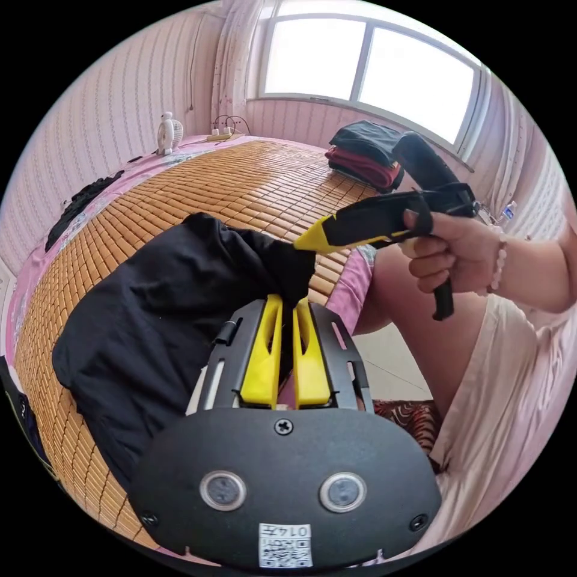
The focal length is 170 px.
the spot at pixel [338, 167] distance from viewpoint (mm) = 649
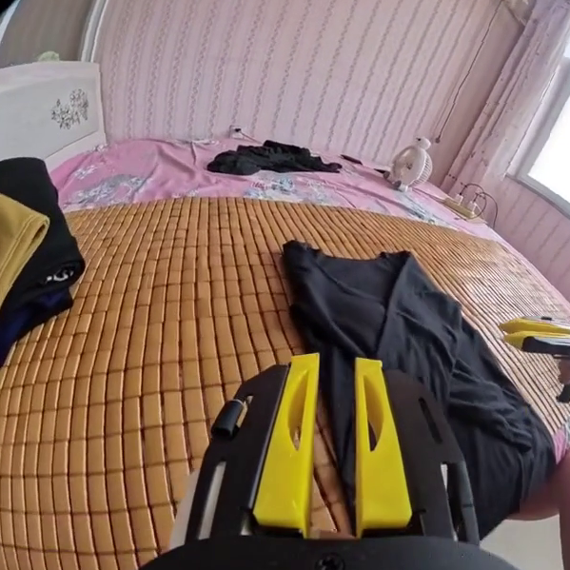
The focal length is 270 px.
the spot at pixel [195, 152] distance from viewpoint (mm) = 1533
